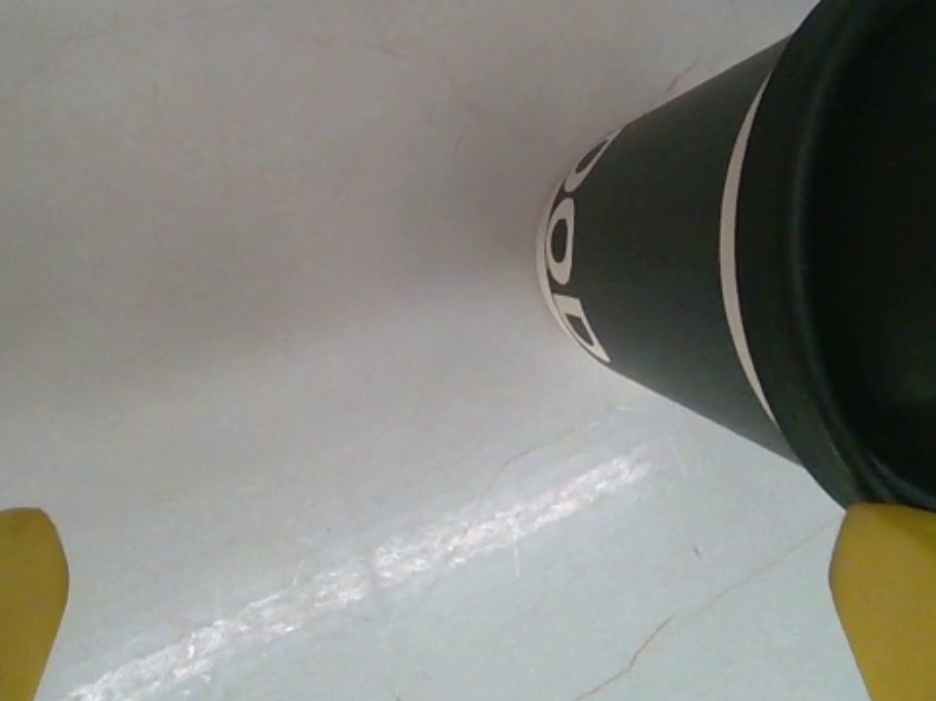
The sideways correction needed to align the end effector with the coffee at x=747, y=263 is 4 cm to the right.
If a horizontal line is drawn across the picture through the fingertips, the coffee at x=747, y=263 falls above it.
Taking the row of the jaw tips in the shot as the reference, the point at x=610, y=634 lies below it.
